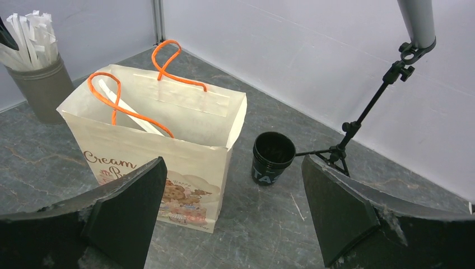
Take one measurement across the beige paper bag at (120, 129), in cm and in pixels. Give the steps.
Actual span: about 21.3 cm
Opposite edges: (61, 114), (230, 159)
Apparent span = sqrt((230 - 61)^2 + (159 - 114)^2) = 175 px
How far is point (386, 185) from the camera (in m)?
0.629
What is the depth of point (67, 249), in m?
0.063
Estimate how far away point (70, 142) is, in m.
0.581
